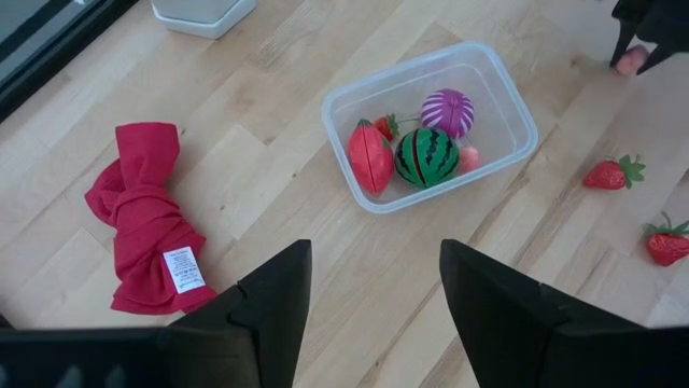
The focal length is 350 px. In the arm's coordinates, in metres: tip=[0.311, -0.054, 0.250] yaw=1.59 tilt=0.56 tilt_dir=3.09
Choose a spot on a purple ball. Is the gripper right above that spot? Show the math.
Purple ball: pixel (447, 111)
Where the gripper would land: (347, 267)
Error right in the picture ≈ 0.099 m
Error up in the picture ≈ 0.154 m
Picture right, in the arm's axes = (cos(yaw), sin(yaw)) = (cos(1.59), sin(1.59)) = (-0.019, 1.000)
Picture up, in the arm's axes = (-sin(yaw), cos(yaw)) = (-1.000, -0.019)
Move = error right · picture right + error up · picture up = 0.099 · (-0.019, 1.000) + 0.154 · (-1.000, -0.019) = (-0.156, 0.096) m
New position = tip + move = (0.311, -0.054) + (-0.156, 0.096) = (0.155, 0.042) m
Distance to move = √((-0.156)² + 0.096²) = 0.183 m
Lined up (within 0.02 m)? 0.183 ≥ 0.02, so no
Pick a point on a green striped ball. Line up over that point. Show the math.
Green striped ball: pixel (425, 157)
Where the gripper would land: (347, 267)
Error right in the picture ≈ 0.070 m
Error up in the picture ≈ 0.100 m
Picture right, in the arm's axes = (cos(yaw), sin(yaw)) = (cos(1.59), sin(1.59)) = (-0.019, 1.000)
Picture up, in the arm's axes = (-sin(yaw), cos(yaw)) = (-1.000, -0.019)
Move = error right · picture right + error up · picture up = 0.070 · (-0.019, 1.000) + 0.100 · (-1.000, -0.019) = (-0.101, 0.068) m
New position = tip + move = (0.311, -0.054) + (-0.101, 0.068) = (0.210, 0.014) m
Distance to move = √((-0.101)² + 0.068²) = 0.122 m
Lined up already (within 0.02 m)? 0.122 ≥ 0.02, so no
